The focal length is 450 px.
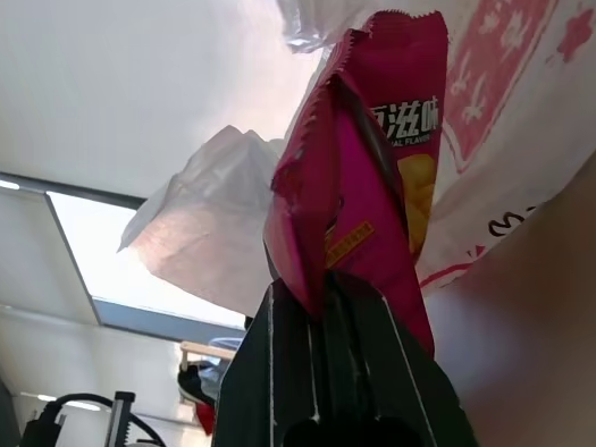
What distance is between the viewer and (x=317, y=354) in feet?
0.22

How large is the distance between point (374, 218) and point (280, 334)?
0.04 meters

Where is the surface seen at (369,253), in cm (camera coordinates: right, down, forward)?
(1.6, 0.7, 10.1)

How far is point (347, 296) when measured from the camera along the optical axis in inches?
2.92

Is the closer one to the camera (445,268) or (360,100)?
(360,100)

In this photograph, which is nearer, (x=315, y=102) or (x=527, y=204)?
(x=315, y=102)

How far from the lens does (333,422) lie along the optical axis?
2.37 inches

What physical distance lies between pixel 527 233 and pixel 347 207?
9.0cm

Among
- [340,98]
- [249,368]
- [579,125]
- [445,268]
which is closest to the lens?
[249,368]

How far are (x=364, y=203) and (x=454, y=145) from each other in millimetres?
138

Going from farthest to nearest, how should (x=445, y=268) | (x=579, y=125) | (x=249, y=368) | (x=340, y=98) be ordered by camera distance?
(x=445, y=268)
(x=579, y=125)
(x=340, y=98)
(x=249, y=368)

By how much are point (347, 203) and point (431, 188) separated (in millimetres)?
35

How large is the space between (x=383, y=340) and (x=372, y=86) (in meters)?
0.06

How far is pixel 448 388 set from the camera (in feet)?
0.21

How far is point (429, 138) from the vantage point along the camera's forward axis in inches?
4.43

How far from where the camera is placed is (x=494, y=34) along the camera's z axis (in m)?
0.21

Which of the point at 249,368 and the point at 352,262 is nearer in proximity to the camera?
the point at 249,368

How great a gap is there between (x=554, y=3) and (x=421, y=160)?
10.4 cm

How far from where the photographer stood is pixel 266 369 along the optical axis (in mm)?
63

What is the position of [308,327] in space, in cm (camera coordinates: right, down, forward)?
(0.2, 1.6, 7.0)

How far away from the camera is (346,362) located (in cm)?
6.5

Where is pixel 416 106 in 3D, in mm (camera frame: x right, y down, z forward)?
(27, -27, 106)

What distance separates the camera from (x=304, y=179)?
73mm
